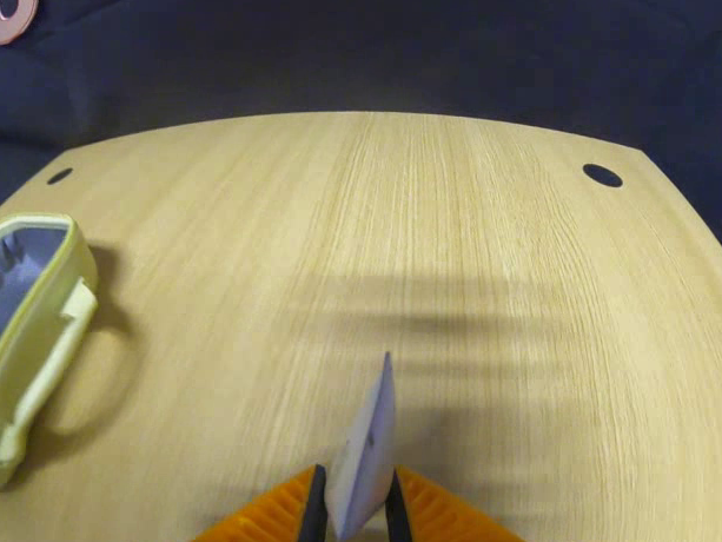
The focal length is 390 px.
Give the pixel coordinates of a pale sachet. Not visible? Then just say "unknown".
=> (x=366, y=451)
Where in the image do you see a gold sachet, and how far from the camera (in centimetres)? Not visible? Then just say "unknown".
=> unknown
